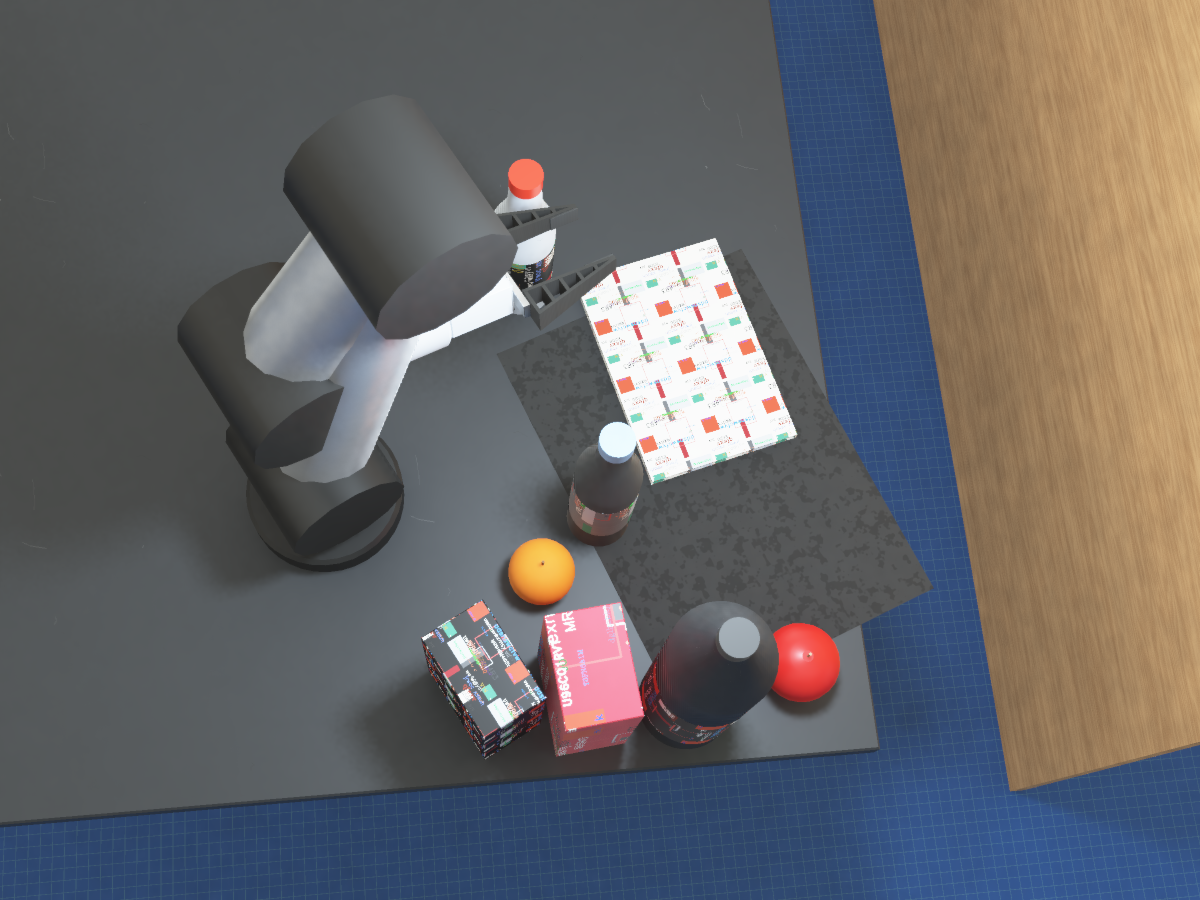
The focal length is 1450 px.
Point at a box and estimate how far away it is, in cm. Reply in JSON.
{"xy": [484, 679], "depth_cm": 117.7}
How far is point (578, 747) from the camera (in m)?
1.284
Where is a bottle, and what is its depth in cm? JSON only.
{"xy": [708, 674], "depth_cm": 108.4}
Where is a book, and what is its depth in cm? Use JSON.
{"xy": [686, 361], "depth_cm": 143.9}
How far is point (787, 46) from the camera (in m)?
2.367
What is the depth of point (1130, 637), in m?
1.616
